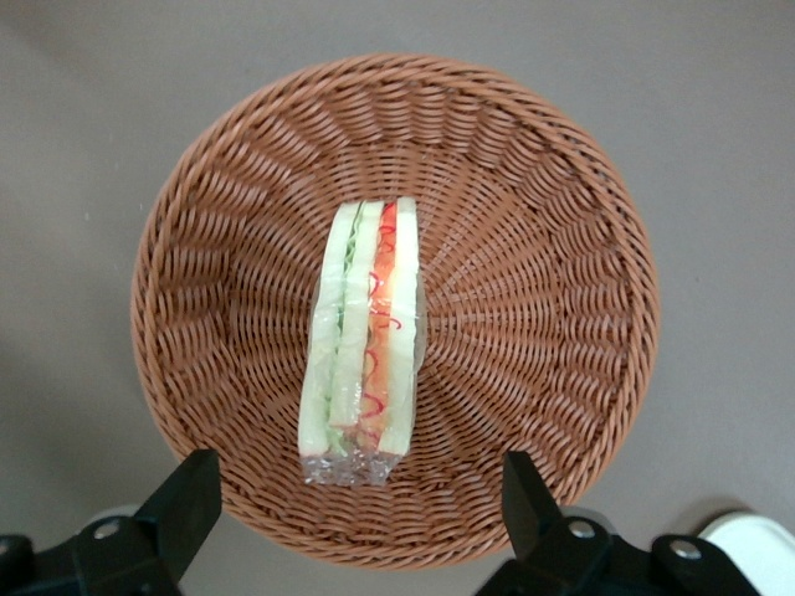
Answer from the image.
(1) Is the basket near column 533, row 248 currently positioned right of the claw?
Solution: Yep
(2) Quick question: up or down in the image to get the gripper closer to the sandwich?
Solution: Up
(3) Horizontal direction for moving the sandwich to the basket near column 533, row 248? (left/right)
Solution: Right
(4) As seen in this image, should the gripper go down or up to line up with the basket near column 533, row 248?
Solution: Up
